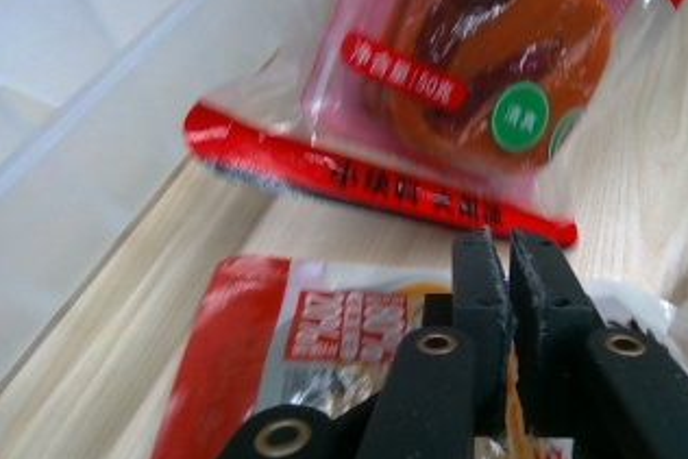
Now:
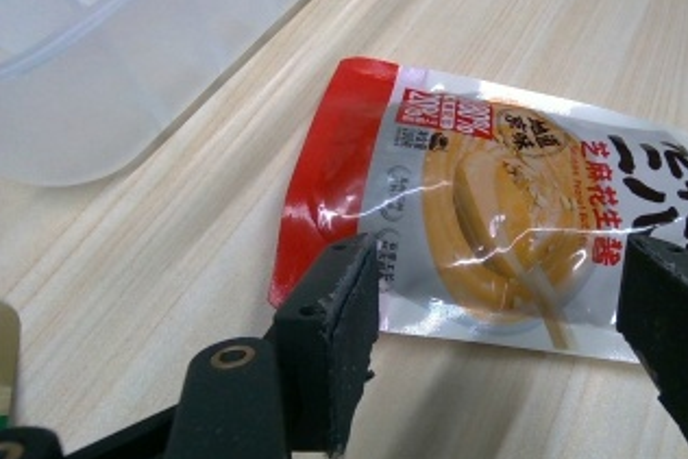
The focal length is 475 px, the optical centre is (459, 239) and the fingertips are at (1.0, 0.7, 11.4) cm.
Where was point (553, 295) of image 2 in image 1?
out of view
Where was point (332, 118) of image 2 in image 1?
[201, 365]
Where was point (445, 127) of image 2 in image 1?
[346, 356]
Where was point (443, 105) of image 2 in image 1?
[345, 314]
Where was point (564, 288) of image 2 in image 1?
out of view
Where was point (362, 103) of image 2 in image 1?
[244, 328]
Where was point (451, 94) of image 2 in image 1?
[356, 291]
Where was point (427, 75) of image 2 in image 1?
[326, 267]
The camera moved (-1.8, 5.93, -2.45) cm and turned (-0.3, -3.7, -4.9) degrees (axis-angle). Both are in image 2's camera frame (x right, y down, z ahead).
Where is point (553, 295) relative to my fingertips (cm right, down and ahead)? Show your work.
Same point in image 1: out of view, so can't triangulate
Estimated depth ≈ 12.9 cm
Right of the camera = (x - centre x) * depth / focal length = (553 - 459) * 12.9 / 475 = 2.6 cm
Down from the camera = (y - centre y) * depth / focal length = (295 - 239) * 12.9 / 475 = 1.5 cm
From the fingertips = (right, down, depth) - fingertips = (2.6, 1.5, 12.9) - (1.0, 0.7, 11.4) = (1.6, 0.8, 1.5) cm
Between the fingers? maybe
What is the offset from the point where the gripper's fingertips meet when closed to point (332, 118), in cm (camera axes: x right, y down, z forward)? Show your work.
Same point in image 1: (201, 365)
Lens distortion: small
Corrected for the turn = (201, 365) rotated by (0.3, 3.7, 4.9) degrees = (230, 338)
Parallax in y = 338 - 118 = 220 px
Pixels from centre = 338 - 239 = 99 px
Depth = (focal length * move down - pixels from centre * move ahead) / parallax = (475 * 5.93 - 99 * (-2.45)) / 220 = (2816.75 - (-242.55)) / 220 = 3059.3 / 220 = 13.9 cm
Right of the camera = (x - centre x) * depth / focal length = (332 - 459) * 13.9 / 475 = -3.7 cm
Down from the camera = (y - centre y) * depth / focal length = (118 - 239) * 13.9 / 475 = -3.5 cm
From the fingertips = (right, down, depth) - fingertips = (-3.7, -3.5, 13.9) - (1.0, 0.7, 11.4) = (-4.7, -4.2, 2.5) cm
Between the fingers? no
